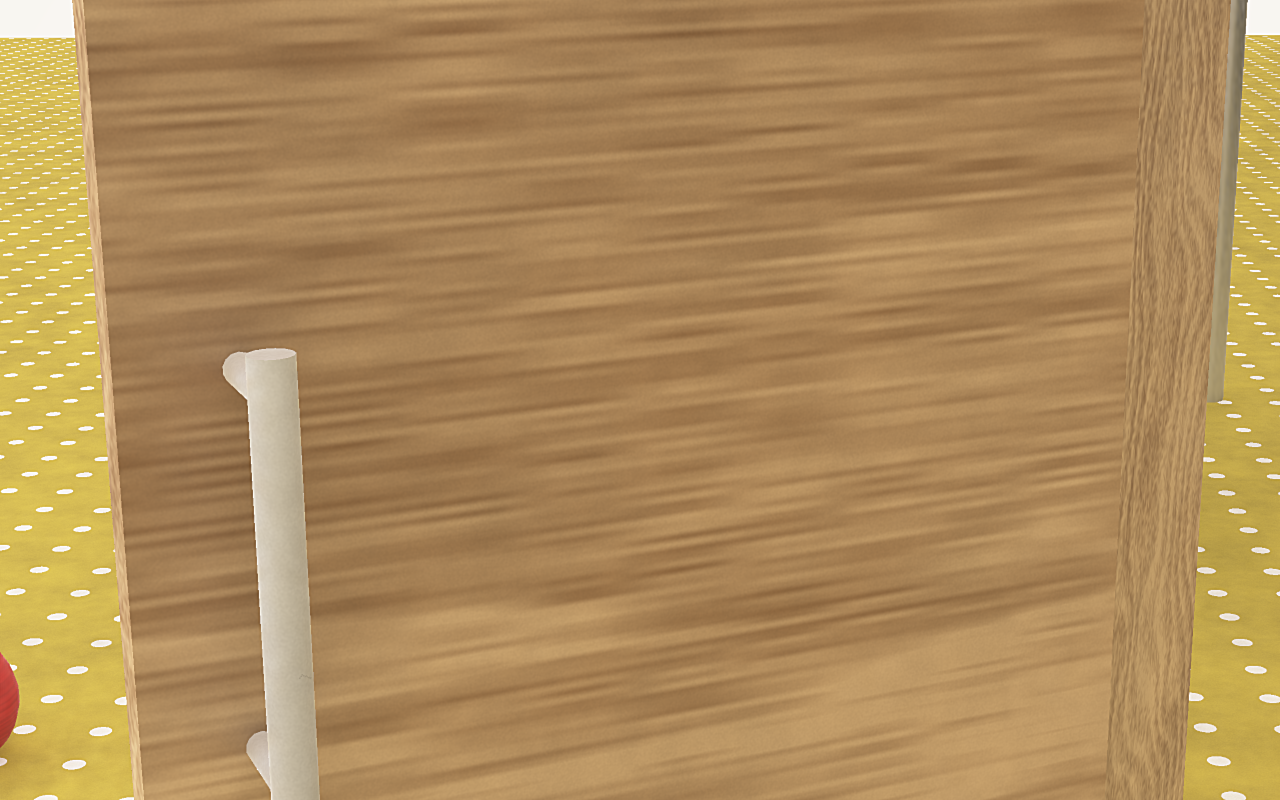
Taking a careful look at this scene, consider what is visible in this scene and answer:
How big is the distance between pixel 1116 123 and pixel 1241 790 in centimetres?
69.8

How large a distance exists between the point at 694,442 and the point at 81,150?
3.209 m

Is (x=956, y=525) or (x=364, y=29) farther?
(x=956, y=525)

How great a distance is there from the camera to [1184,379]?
2.344 feet

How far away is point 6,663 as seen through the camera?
4.013 feet

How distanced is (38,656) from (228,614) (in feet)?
3.075

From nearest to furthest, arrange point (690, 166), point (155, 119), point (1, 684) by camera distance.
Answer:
point (155, 119) < point (690, 166) < point (1, 684)

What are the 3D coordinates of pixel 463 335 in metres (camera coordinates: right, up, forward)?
(-0.042, 0.015, 0.515)

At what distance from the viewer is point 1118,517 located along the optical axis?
23.99 inches

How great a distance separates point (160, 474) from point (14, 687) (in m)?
0.781

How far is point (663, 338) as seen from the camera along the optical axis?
0.537 metres

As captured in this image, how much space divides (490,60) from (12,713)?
0.822 metres

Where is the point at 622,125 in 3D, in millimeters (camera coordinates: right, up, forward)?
(-4, 66, 519)

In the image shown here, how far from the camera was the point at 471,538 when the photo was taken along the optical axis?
52.8 cm

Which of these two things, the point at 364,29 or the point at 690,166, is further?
the point at 690,166

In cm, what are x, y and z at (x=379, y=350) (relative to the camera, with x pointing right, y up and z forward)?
(-6.1, 1.2, 50.7)

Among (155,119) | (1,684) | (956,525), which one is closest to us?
(155,119)

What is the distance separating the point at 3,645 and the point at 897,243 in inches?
39.36

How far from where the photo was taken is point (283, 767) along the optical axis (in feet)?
1.588

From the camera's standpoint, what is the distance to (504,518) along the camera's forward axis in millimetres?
530

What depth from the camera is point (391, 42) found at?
49.0cm

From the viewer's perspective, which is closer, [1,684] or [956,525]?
[956,525]

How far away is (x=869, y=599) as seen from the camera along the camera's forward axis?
1.906 feet
